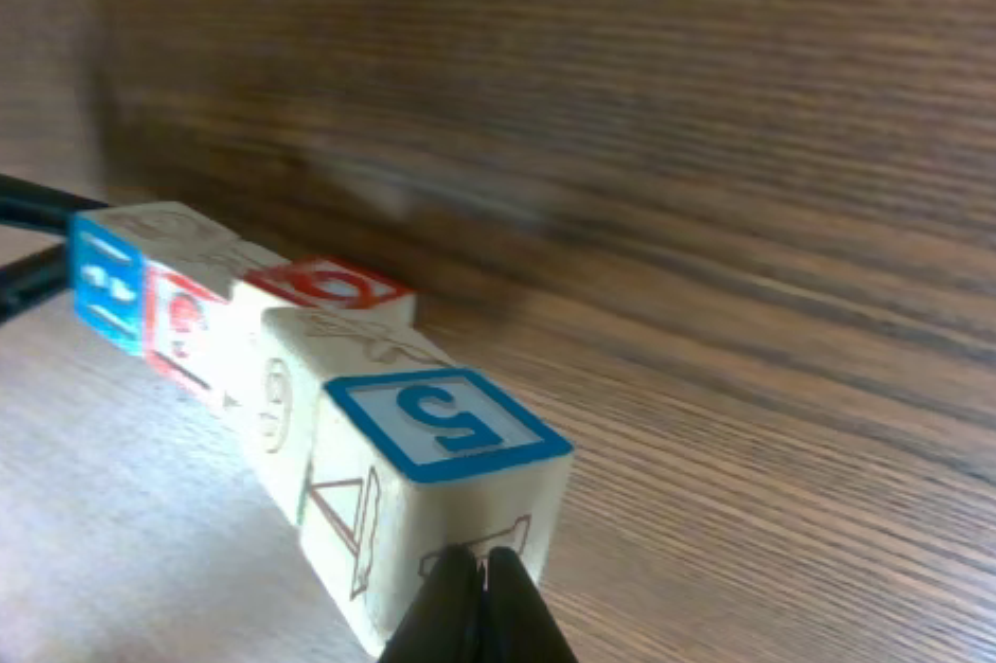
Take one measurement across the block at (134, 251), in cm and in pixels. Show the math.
True size ≈ 4.0 cm
Edges: (81, 316), (174, 204)
Size in the image = sqrt((174 - 81)^2 + (316 - 204)^2) = 146 px
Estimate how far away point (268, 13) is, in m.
0.17
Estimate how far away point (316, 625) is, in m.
0.22
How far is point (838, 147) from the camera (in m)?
0.11
